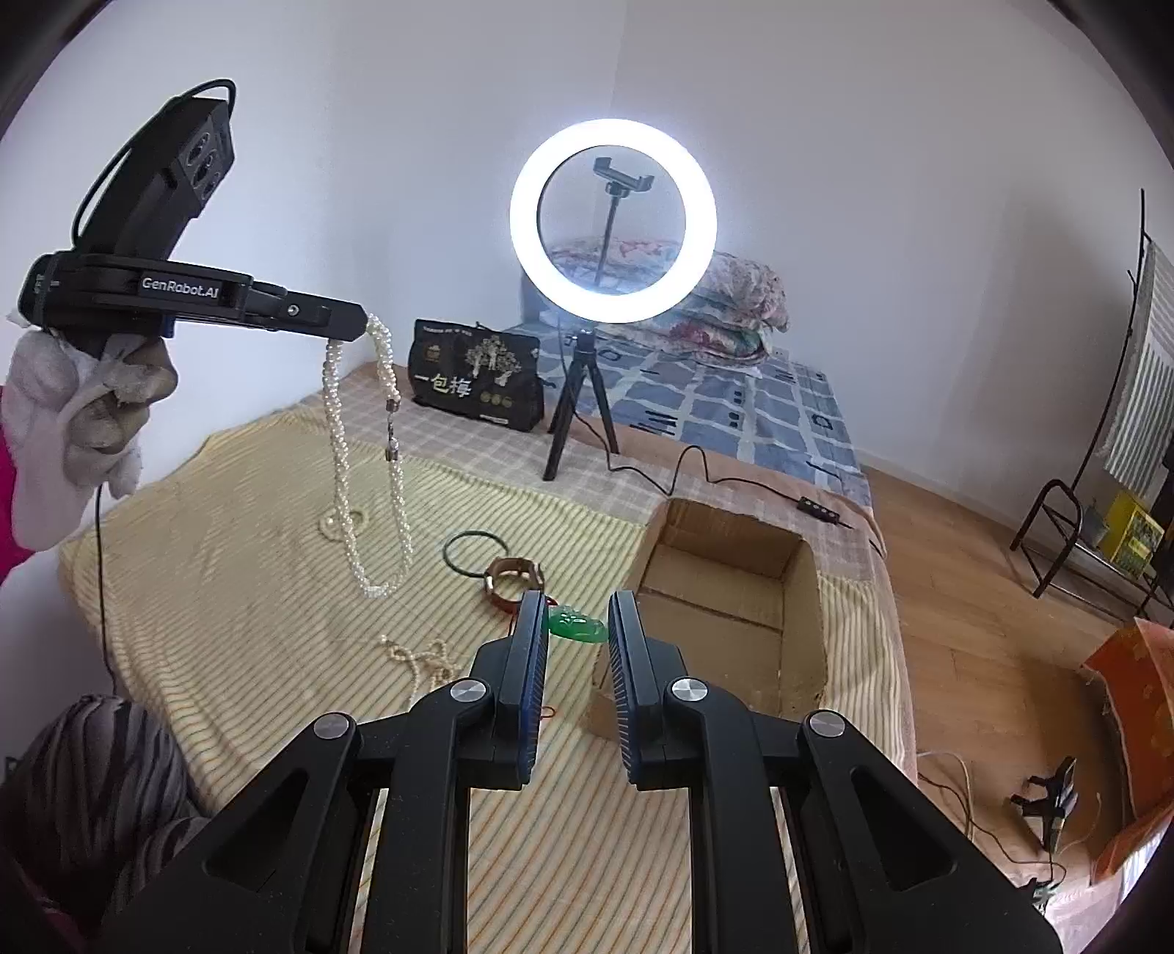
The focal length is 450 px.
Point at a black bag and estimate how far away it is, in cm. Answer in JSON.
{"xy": [470, 372], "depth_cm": 67.9}
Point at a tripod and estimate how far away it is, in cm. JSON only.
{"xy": [621, 187], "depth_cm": 42.3}
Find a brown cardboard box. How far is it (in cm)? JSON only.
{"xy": [723, 584], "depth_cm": 44.6}
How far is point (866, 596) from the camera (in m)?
0.442
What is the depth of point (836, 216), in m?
1.196
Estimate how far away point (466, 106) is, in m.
0.719
